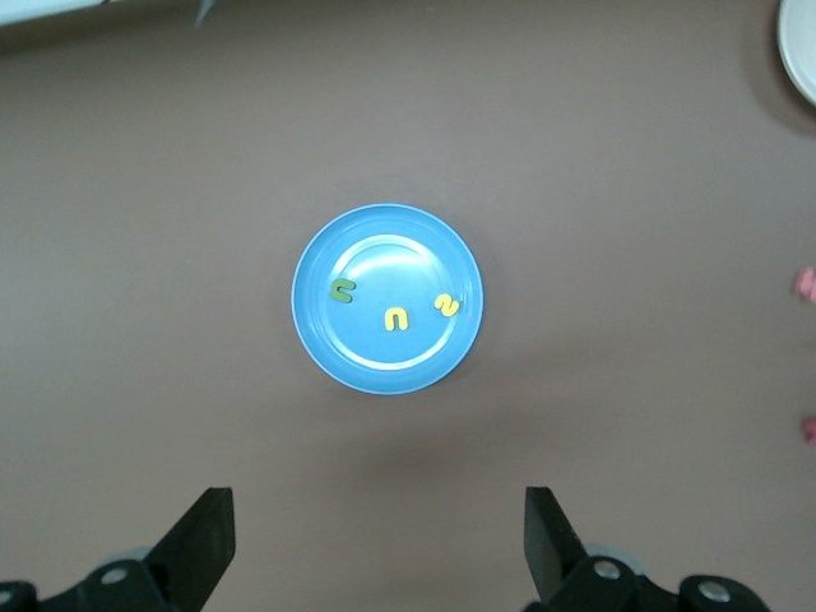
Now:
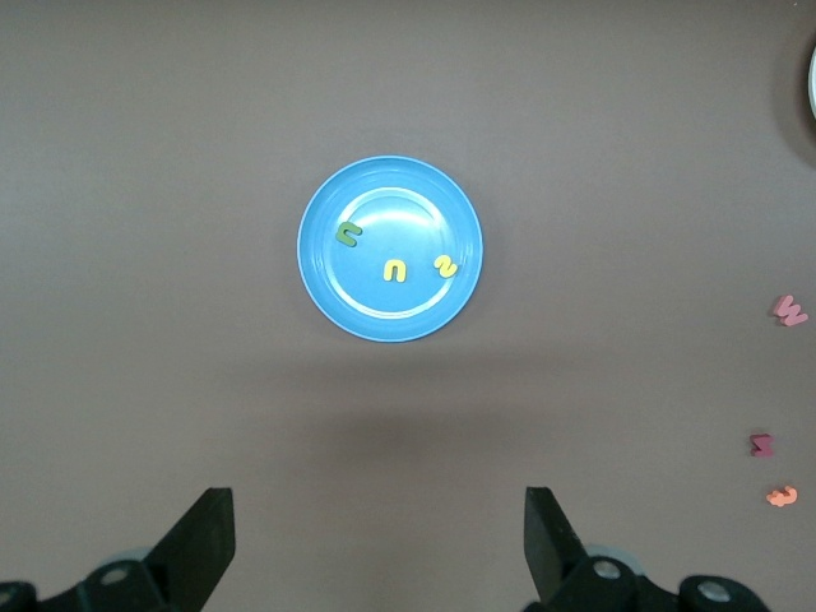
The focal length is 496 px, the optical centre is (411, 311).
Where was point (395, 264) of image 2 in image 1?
[395, 312]
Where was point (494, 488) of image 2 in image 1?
hidden
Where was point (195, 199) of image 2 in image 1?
[183, 284]
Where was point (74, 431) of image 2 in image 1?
[99, 541]
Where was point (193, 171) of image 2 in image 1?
[176, 256]
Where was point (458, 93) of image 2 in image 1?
[427, 130]
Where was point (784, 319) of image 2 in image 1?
[809, 295]
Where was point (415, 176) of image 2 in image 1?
[399, 220]
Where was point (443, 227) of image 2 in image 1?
[437, 266]
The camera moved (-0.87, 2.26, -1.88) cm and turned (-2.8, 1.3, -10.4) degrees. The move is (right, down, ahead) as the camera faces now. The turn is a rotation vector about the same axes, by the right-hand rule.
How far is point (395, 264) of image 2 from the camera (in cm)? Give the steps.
Match in image 1: (395, 312)
Lens distortion: small
Without the rotation = (395, 312) rotated by (2.8, -1.3, 10.4) degrees = (386, 284)
Shift in y = 284 - 264 = 20 px
Pixels from centre = 284 - 311 = -27 px
Depth = (focal length * move down - pixels from centre * move ahead) / shift = (496 * 2.26 - (-27) * (-1.88)) / 20 = (1120.96 - 50.76) / 20 = 1070.2 / 20 = 53.5 cm
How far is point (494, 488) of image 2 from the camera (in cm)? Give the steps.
Match in image 1: hidden, so can't triangulate
Depth: about 58.1 cm
